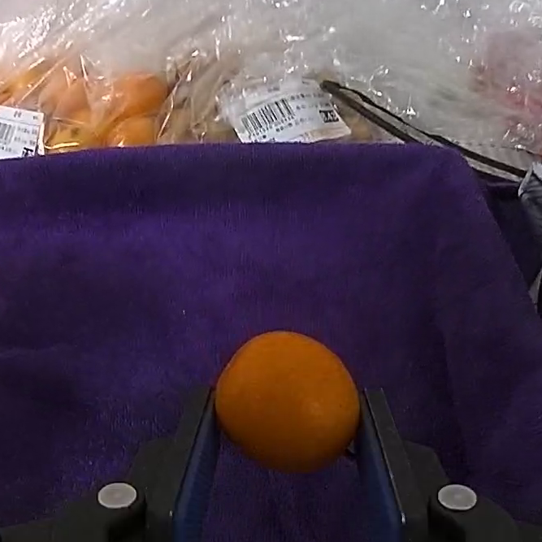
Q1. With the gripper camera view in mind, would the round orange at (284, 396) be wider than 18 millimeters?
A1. Yes

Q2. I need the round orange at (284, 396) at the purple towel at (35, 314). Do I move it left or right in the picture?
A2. Left

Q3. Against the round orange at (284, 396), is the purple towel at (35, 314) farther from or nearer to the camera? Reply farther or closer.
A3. Farther

